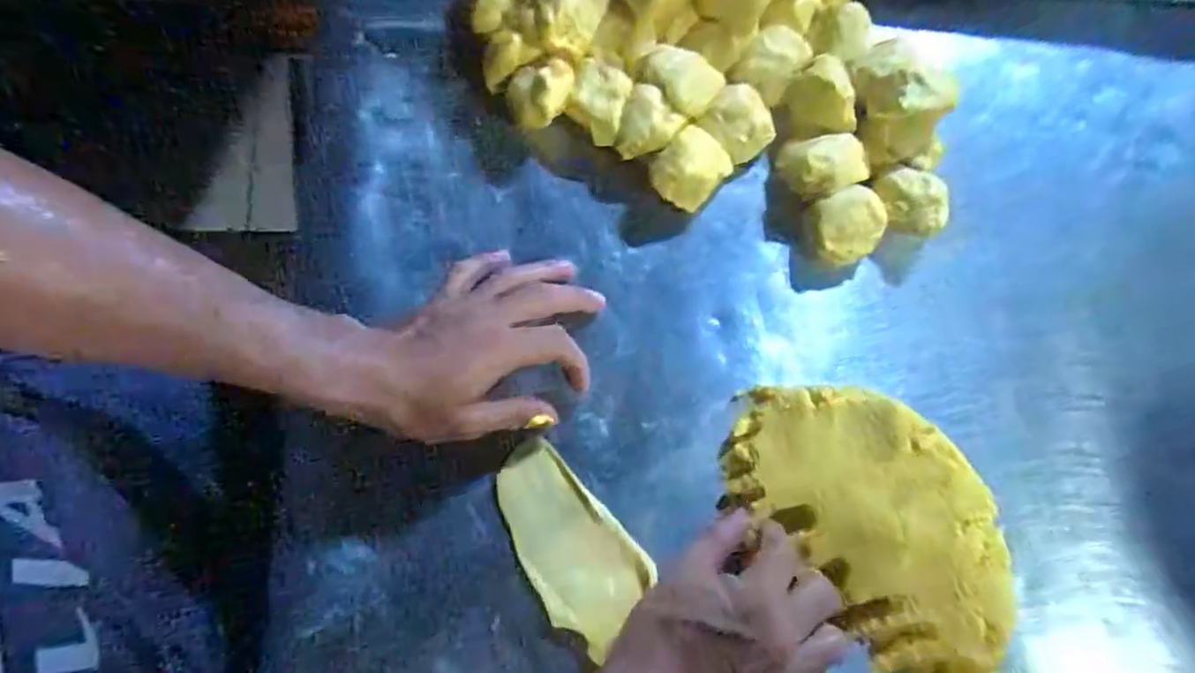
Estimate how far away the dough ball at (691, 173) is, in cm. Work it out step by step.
Edge pixels: (716, 139), (661, 198)
Actual size ≈ 5.8 cm
Size in the image = sqrt((716 - 661)^2 + (198 - 139)^2) = 81 px
Focal length ≈ 640 px
Depth = focal length * actual size / size in the image = 640 * 5.8 / 81 = 45.8 cm
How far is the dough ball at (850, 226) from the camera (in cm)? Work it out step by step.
Edge pixels: (802, 225), (887, 225)
Actual size ≈ 6.2 cm
Size in the image = 887 - 802 = 85 px
Depth = focal length * actual size / size in the image = 640 * 6.2 / 85 = 46.7 cm
